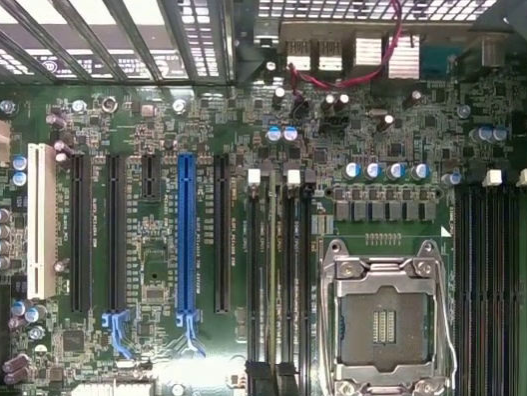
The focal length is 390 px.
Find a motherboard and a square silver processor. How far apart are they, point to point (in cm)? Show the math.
Motherboard: pixel (197, 233), depth ≈ 23.0 cm
Square silver processor: pixel (385, 353), depth ≈ 23.0 cm
Offset across the image ≈ 13.1 cm
Depth offset = 23.0 - 23.0 = 0.0 cm
Total distance = sqrt(offset across the image^2 + depth offset^2) = sqrt(13.1^2 + 0.0^2) = 13.1 cm
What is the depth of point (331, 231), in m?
0.233
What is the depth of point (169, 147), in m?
0.229
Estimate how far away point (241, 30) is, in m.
0.205
